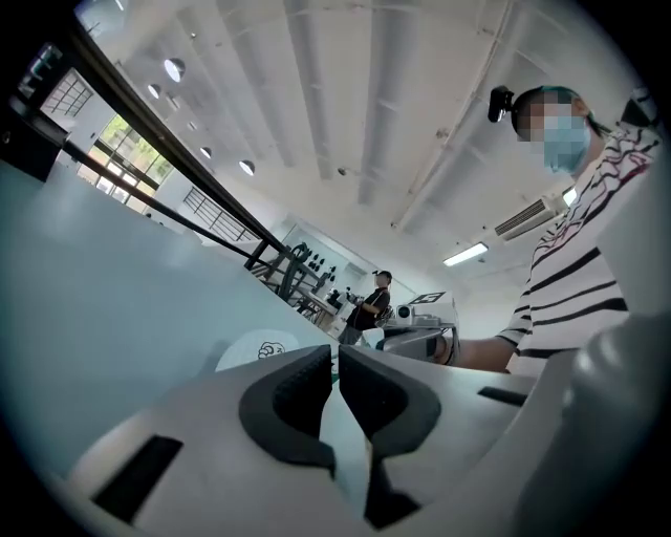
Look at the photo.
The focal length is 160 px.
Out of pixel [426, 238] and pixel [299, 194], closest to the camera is pixel [426, 238].
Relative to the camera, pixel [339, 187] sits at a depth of 4.68 metres.
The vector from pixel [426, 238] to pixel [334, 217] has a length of 2.70 metres.
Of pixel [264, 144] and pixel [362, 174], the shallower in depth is pixel [362, 174].
